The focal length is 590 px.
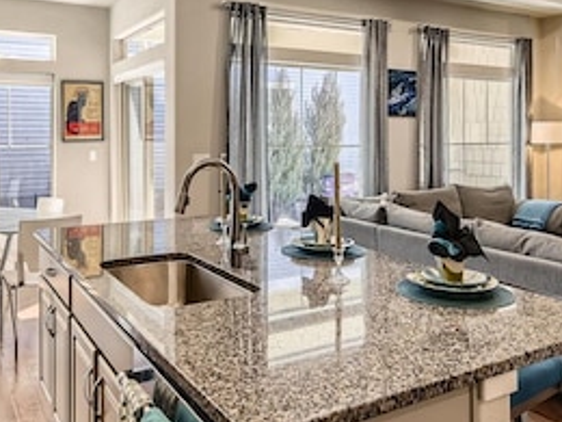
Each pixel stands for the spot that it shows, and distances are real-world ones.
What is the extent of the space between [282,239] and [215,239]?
0.31 meters

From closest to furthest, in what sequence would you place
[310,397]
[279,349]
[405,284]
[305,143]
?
[310,397]
[279,349]
[405,284]
[305,143]

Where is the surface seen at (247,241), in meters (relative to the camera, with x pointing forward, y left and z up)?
(2.65, 0.16, -0.12)

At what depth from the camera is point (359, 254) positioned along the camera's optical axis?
2362mm

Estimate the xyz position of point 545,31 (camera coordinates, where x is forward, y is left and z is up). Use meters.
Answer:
(7.08, -3.22, 2.23)

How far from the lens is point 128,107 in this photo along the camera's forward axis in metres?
6.19

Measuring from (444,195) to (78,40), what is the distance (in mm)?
4087

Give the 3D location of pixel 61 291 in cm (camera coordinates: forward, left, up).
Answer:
(238, 88, -30)

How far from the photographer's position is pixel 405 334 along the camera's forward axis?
1.52 metres

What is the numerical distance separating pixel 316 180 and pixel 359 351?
165 inches

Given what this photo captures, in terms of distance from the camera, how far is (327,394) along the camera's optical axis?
1.19 m

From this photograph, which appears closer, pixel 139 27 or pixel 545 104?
pixel 139 27

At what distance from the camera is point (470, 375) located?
131 centimetres

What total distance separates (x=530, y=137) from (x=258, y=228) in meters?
5.05

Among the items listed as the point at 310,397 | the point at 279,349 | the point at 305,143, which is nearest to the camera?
the point at 310,397

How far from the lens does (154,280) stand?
96.3 inches

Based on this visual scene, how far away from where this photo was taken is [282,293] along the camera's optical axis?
1862mm

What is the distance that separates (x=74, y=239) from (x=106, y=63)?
398cm

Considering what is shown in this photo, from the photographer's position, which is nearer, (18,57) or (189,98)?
(189,98)

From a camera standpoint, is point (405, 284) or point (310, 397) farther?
point (405, 284)

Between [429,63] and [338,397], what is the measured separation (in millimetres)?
5343

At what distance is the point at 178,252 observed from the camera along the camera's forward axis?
2446mm

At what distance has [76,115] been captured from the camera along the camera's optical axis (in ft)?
19.8
